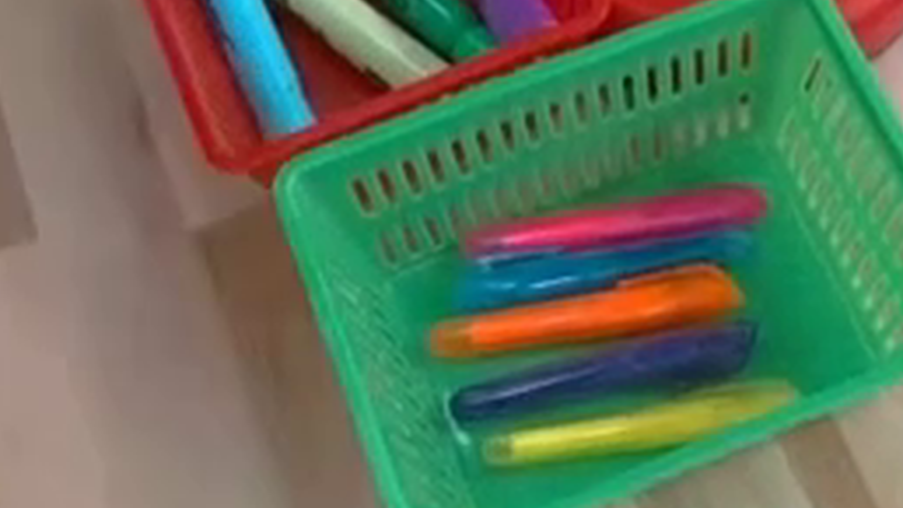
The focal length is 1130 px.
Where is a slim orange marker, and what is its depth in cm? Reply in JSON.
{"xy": [677, 299], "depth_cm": 31.9}
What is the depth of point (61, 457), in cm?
32.6
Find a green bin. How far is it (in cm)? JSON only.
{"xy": [729, 92], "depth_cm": 32.5}
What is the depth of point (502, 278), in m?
0.33
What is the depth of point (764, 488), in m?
0.32
